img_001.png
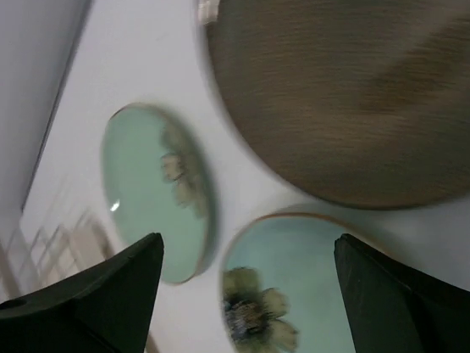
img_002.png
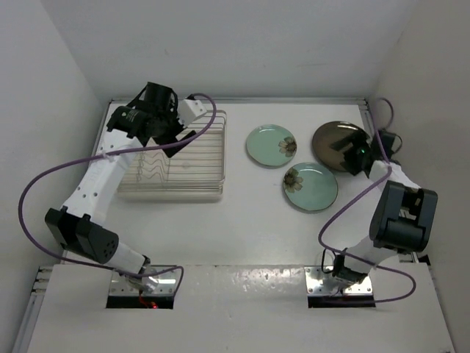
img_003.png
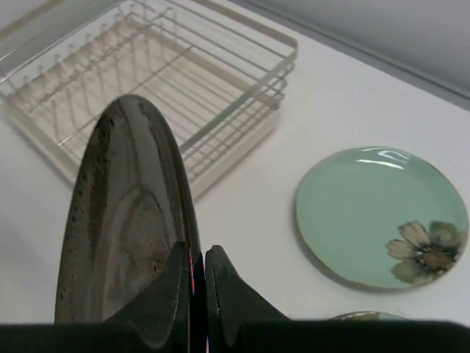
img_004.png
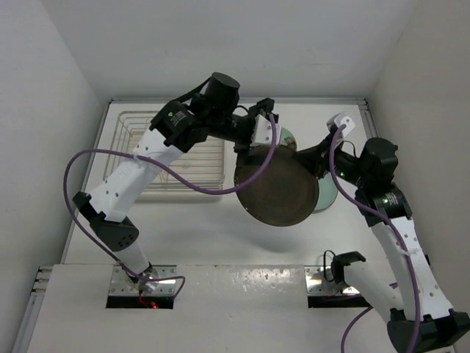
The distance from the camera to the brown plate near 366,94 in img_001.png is 19 cm.
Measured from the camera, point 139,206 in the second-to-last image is 20 cm away.
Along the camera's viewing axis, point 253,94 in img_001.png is 24 cm out.
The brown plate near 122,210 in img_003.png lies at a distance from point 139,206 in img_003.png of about 2 cm.
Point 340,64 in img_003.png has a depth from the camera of 68 cm.
